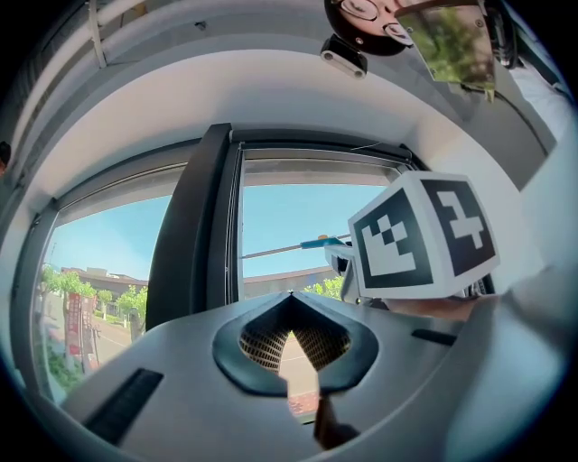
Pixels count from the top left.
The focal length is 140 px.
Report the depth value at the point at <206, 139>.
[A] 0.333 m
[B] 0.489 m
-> [A]
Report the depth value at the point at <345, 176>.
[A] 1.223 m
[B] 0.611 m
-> [B]
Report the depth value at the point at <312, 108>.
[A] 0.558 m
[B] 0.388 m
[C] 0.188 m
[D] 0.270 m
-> [B]
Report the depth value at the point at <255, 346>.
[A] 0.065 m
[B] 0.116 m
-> [A]
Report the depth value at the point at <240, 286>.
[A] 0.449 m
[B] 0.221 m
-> [B]
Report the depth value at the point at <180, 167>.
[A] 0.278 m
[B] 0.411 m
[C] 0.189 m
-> [B]
